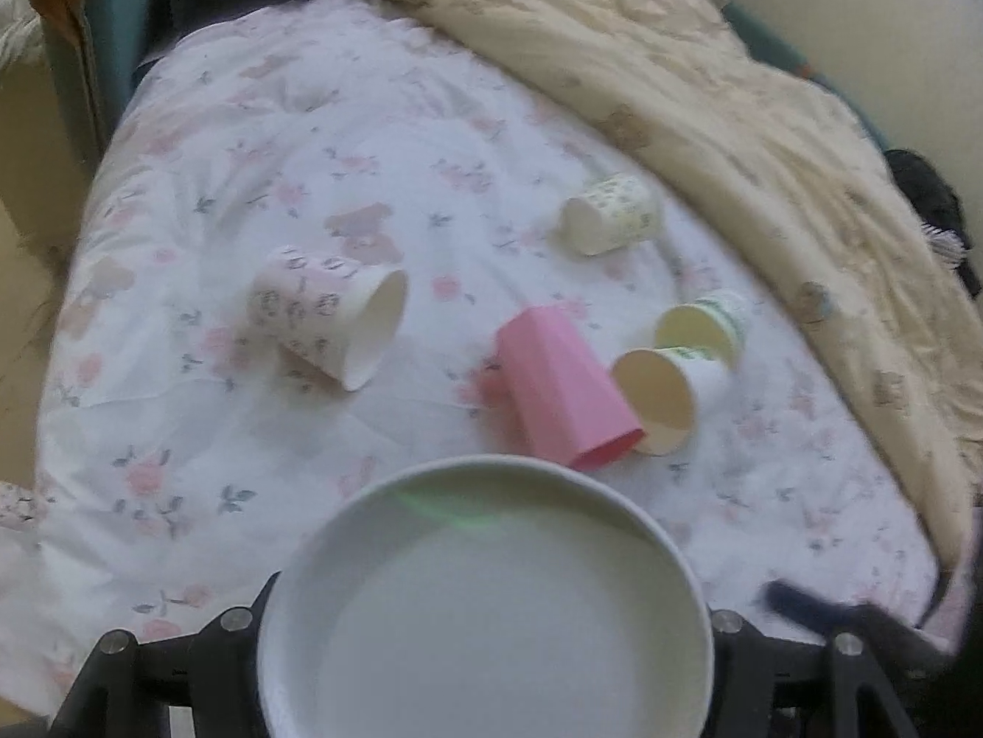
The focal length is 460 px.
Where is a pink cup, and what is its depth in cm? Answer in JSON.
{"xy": [578, 418], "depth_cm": 23.5}
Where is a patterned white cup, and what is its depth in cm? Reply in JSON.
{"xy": [331, 308], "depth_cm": 20.8}
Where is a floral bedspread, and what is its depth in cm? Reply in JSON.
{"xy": [328, 122], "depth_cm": 33.8}
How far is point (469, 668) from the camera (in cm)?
7.3
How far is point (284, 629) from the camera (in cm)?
7.2
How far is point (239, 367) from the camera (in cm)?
23.8
